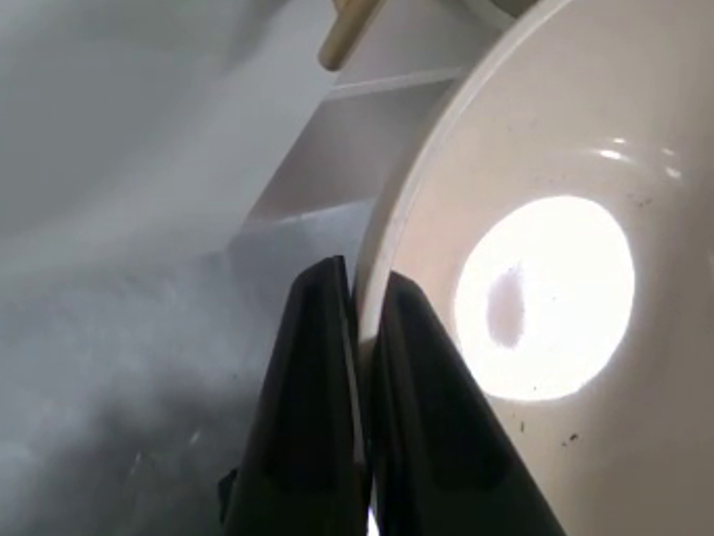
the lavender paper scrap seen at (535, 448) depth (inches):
lavender paper scrap not visible
